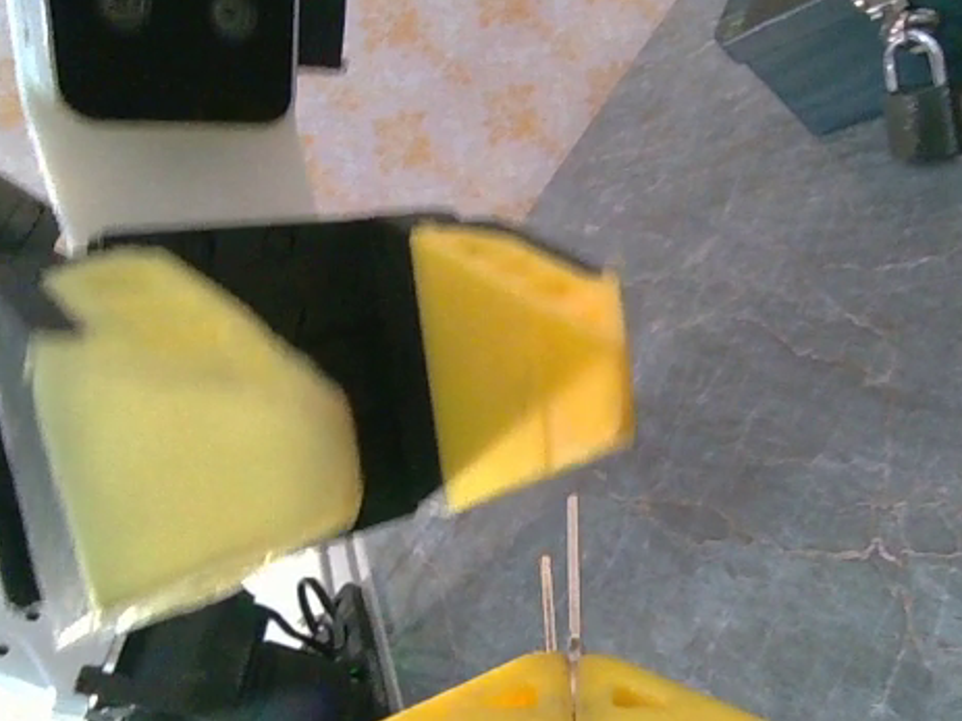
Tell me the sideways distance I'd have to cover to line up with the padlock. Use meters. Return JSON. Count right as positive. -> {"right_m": 0.137}
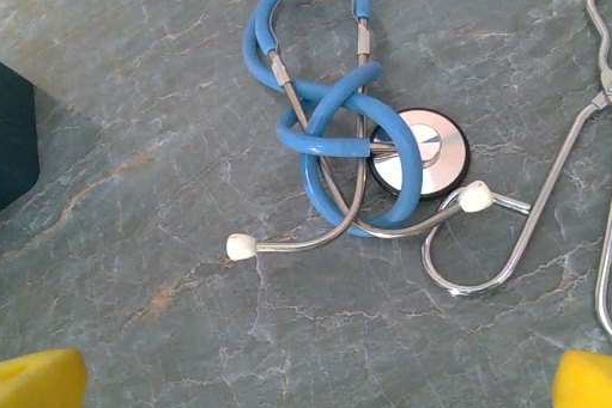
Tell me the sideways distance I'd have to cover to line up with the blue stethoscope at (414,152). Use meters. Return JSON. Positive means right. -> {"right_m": 0.039}
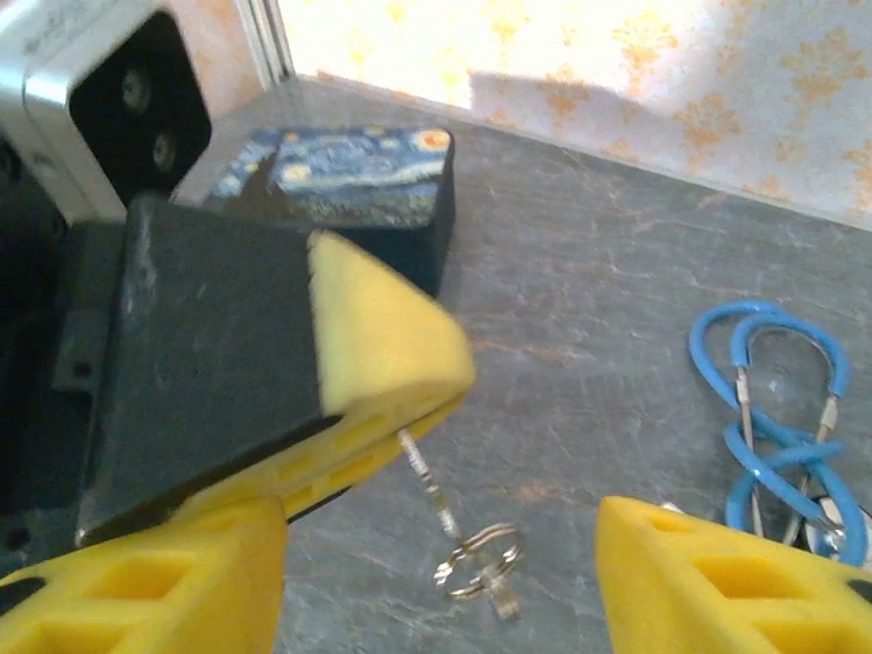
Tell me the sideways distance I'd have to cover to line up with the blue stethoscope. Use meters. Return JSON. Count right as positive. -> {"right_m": 0.184}
